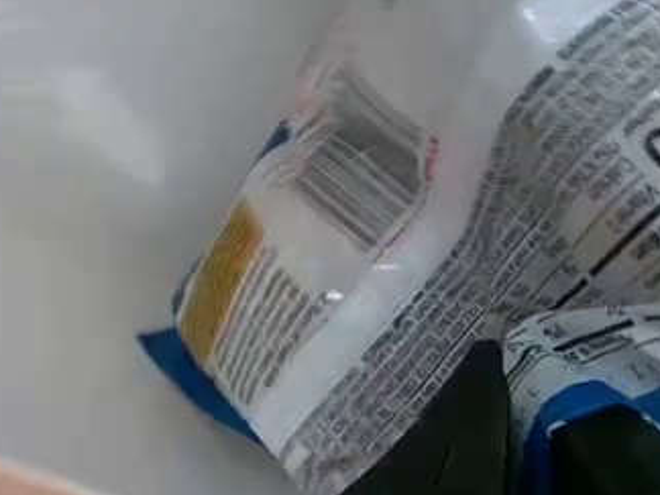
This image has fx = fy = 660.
The camera sees pixel [622, 473] at a depth of 6.0 cm.
The distance from the camera to the white bin wall at [49, 147] is 17.4 cm.
Pixel [567, 434] lies at roughly 7.1 cm from the camera.
In this image, the depth of pixel [504, 430] is roughly 7.2 cm.
The distance from the camera to pixel [465, 463] is 6.4 cm.
The camera is separated from pixel [216, 123] by 17.9 cm.
